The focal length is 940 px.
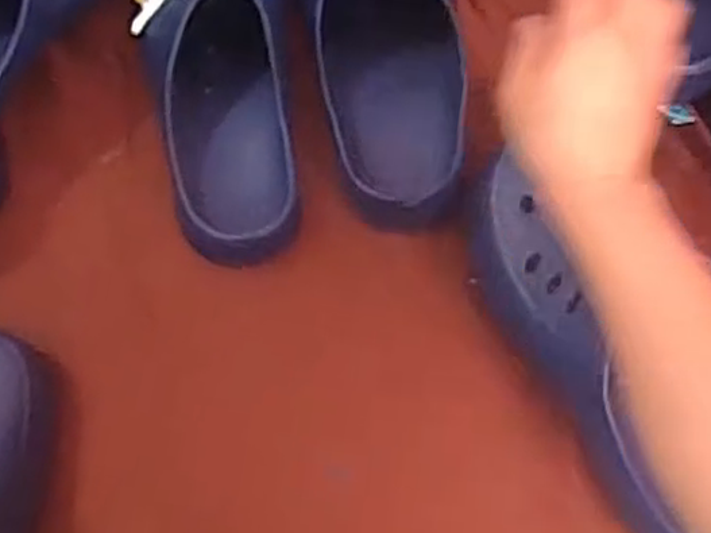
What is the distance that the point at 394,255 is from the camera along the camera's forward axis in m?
0.655

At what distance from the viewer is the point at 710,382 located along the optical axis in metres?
0.402

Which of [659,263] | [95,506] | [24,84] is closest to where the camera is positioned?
[659,263]

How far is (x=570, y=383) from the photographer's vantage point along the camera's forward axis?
562 mm

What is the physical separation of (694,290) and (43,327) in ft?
1.321

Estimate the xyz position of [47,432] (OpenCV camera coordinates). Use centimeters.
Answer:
(-18.4, 9.9, 56.2)

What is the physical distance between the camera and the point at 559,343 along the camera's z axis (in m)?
0.568

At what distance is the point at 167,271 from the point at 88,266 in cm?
5.4

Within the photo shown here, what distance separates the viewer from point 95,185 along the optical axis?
26.52 inches

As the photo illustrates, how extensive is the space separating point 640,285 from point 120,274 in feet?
1.177

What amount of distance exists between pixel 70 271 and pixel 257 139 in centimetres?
15.5

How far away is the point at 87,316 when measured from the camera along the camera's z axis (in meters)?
0.619

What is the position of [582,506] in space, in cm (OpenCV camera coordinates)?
(13.4, 14.2, 56.4)

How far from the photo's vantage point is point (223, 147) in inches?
25.35

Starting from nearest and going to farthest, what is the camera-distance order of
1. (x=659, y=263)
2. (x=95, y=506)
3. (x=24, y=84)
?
(x=659, y=263) < (x=95, y=506) < (x=24, y=84)

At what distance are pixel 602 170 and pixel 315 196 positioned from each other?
0.890ft

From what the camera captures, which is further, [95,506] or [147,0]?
[147,0]

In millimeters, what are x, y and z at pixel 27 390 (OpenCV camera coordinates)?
(-194, 73, 554)

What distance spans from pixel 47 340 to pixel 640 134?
1.262ft

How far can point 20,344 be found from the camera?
57.5 cm

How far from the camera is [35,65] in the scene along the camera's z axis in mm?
718

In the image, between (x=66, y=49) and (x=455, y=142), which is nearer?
(x=455, y=142)

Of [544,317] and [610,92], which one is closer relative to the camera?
[610,92]
